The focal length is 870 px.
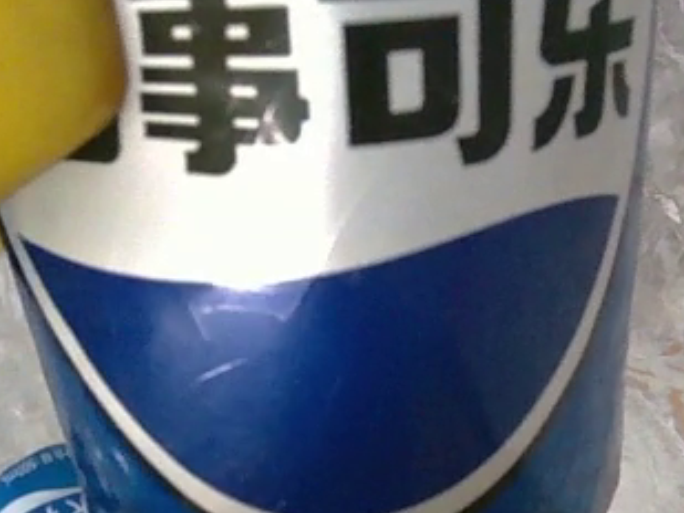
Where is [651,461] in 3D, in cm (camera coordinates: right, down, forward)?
(8.0, 5.3, 22.2)

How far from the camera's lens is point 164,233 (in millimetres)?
50

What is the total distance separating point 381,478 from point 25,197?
2.8 centimetres

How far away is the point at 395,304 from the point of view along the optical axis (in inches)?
1.95

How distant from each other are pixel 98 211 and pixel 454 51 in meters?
0.022

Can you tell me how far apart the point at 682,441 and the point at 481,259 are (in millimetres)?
189

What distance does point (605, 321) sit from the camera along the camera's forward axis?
0.060m

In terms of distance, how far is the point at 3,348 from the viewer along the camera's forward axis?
20.04 inches

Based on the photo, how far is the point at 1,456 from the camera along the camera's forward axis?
49.1cm

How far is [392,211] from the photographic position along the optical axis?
0.157ft

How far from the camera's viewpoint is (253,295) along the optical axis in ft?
0.161

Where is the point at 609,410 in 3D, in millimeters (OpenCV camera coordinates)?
(20, 12, 64)

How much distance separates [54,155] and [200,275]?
1.0 cm

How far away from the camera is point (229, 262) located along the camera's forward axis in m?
0.049

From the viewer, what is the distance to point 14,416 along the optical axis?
486mm

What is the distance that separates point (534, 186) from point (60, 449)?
13.92 inches

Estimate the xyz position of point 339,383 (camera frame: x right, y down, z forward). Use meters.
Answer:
(0.000, 0.007, 0.050)
